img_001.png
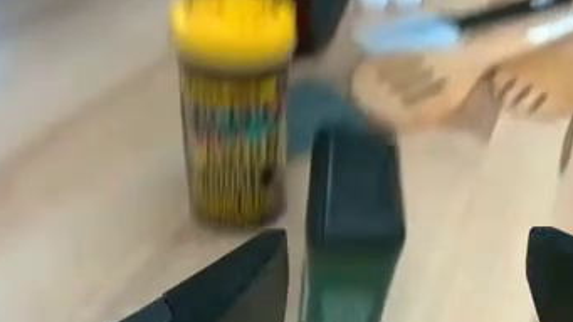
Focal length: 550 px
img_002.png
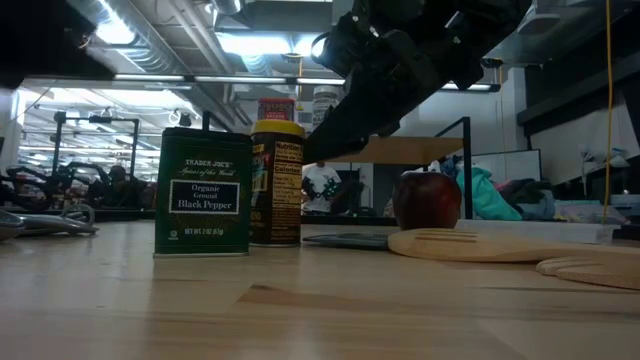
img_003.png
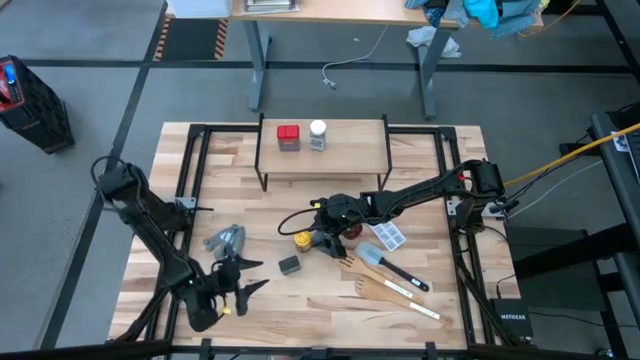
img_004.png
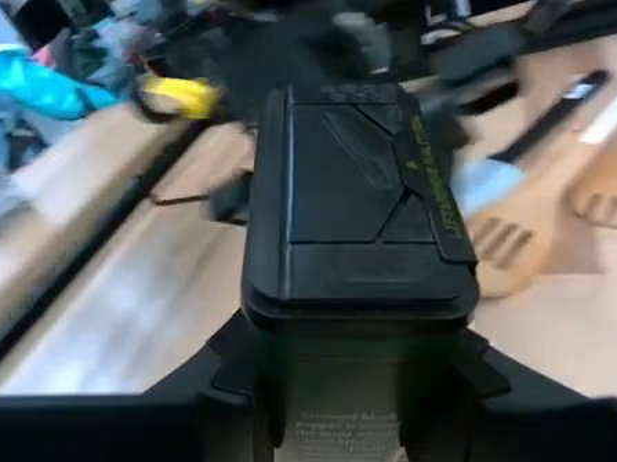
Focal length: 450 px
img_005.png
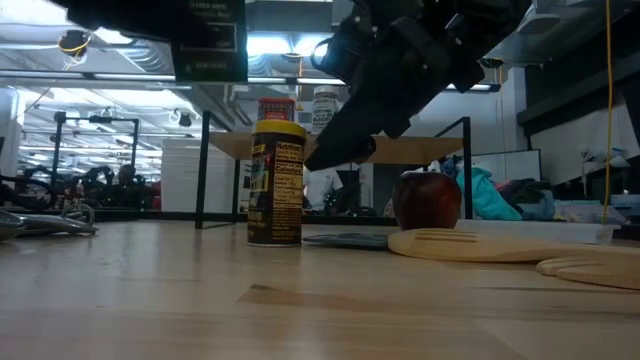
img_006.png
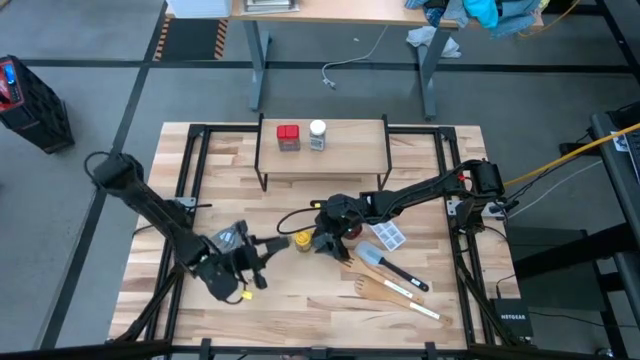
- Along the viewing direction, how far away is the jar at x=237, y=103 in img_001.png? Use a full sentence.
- Along the camera's viewing axis, the jar at x=237, y=103 in img_001.png is 0.226 m out.
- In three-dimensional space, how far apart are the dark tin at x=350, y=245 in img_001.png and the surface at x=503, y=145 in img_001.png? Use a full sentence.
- The direct distance between the dark tin at x=350, y=245 in img_001.png and the surface at x=503, y=145 in img_001.png works out to 0.205 m.
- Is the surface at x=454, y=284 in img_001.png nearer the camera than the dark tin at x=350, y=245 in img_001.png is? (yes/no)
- no
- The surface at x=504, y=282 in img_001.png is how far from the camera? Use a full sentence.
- The z-distance from the camera to the surface at x=504, y=282 in img_001.png is 0.254 m.
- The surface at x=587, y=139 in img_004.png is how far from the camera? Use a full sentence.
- The distance between the lens and the surface at x=587, y=139 in img_004.png is 0.381 m.
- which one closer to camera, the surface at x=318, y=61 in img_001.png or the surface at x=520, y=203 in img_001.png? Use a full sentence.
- Between the surface at x=318, y=61 in img_001.png and the surface at x=520, y=203 in img_001.png, the lens is nearest to the surface at x=520, y=203 in img_001.png.
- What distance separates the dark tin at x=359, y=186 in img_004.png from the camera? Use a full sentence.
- The dark tin at x=359, y=186 in img_004.png sits 0.072 m from the camera.
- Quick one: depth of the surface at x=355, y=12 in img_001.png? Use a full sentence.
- The estimated depth of the surface at x=355, y=12 in img_001.png from the camera is 0.456 m.
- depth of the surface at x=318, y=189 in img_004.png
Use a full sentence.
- Along the camera's viewing axis, the surface at x=318, y=189 in img_004.png is 0.071 m out.
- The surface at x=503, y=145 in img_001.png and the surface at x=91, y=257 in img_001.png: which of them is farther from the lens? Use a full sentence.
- Measured from the camera, the farther of the surface at x=503, y=145 in img_001.png and the surface at x=91, y=257 in img_001.png is the surface at x=503, y=145 in img_001.png.
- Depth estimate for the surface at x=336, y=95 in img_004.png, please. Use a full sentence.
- From the lens, the surface at x=336, y=95 in img_004.png is about 0.087 m away.
